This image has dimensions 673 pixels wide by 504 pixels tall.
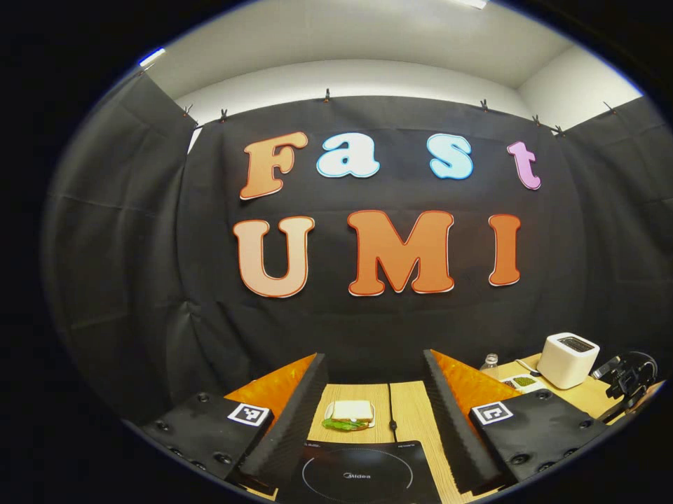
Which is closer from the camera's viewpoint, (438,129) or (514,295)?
(514,295)

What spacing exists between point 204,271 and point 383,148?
811 mm

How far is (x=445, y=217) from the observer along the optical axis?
63.2cm

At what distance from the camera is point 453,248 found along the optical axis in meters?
0.623

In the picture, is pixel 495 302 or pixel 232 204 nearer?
pixel 495 302

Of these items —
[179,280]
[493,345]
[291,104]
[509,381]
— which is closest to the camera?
[509,381]

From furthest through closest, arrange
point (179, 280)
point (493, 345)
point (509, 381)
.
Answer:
point (179, 280) → point (493, 345) → point (509, 381)

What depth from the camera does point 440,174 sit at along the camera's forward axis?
0.648 m

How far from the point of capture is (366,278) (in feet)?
2.130

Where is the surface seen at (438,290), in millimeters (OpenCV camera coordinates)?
(307, 134, 616)

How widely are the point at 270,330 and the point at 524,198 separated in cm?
107.9

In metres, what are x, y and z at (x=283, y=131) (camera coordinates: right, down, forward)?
(-0.234, -0.551, 0.761)

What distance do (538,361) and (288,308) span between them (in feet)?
3.148

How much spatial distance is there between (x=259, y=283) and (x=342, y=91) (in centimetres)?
102.1

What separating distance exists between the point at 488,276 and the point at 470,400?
0.695 metres

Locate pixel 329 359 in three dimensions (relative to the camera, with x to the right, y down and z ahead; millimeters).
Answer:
(-34, 400, 655)

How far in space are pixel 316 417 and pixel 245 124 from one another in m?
1.264

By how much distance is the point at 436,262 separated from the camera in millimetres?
624

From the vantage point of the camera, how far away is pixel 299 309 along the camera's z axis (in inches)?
26.70

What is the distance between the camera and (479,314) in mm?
593

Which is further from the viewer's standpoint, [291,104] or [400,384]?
[291,104]

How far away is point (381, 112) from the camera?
0.717 meters

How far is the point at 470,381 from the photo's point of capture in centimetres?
7.9
